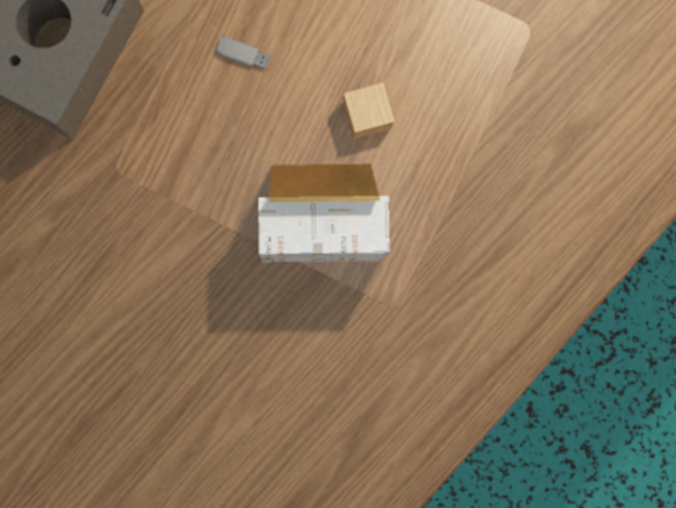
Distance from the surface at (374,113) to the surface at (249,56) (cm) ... 12.7
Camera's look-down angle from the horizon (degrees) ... 85
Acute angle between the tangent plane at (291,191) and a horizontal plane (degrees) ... 67
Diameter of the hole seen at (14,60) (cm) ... 1.0
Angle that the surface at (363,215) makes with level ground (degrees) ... 0
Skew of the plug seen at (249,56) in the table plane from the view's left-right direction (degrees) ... 20
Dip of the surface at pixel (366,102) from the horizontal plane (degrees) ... 0
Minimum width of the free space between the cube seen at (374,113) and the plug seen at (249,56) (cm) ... 7.5
